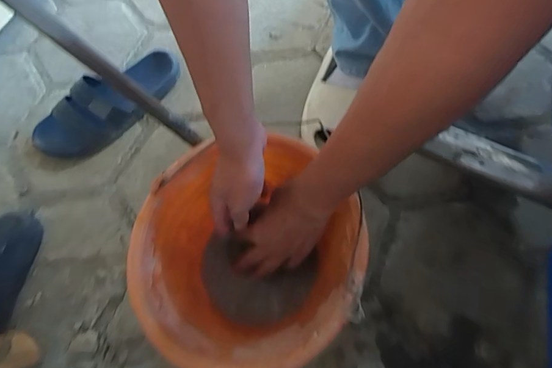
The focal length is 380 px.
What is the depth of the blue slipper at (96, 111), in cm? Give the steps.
Opposite edges: (46, 155), (166, 51)
Physical span across the view ≈ 25.7 cm
Span in pixels = √((166 - 46)² + (155 - 51)²) = 159 px
Depth = focal length · physical span / span in pixels = 380 · 25.7 / 159 = 61.4 cm
